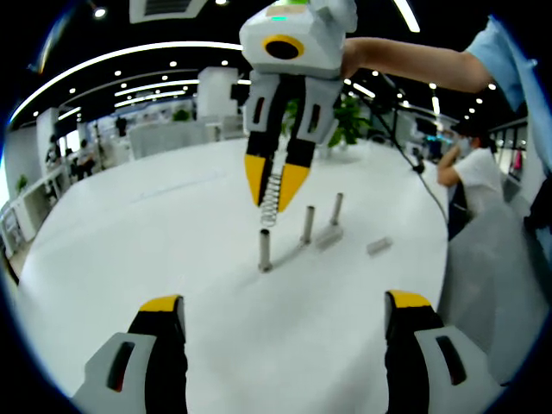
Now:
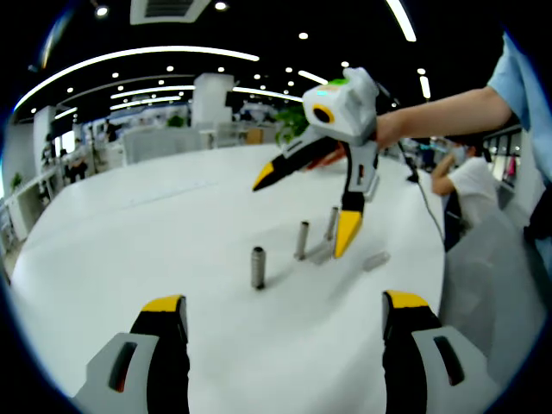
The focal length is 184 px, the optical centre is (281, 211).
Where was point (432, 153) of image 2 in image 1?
[439, 144]
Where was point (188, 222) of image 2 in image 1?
[196, 211]
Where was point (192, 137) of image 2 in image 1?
[198, 130]
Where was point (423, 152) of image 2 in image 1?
[430, 143]
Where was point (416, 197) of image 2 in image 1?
[420, 185]
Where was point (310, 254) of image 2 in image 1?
[315, 239]
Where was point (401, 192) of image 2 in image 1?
[406, 181]
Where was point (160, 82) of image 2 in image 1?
[164, 77]
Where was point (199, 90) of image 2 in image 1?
[204, 83]
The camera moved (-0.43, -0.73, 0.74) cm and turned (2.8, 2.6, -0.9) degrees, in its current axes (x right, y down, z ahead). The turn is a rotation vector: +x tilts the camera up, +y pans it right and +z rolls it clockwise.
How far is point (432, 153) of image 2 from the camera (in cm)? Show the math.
Same point in image 1: (439, 144)
Lens distortion: too large to triangulate
Depth by eye: about 328.1 cm
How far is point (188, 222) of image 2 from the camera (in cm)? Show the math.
Same point in image 1: (196, 211)
Lens distortion: too large to triangulate
Depth by eye: about 31.0 cm
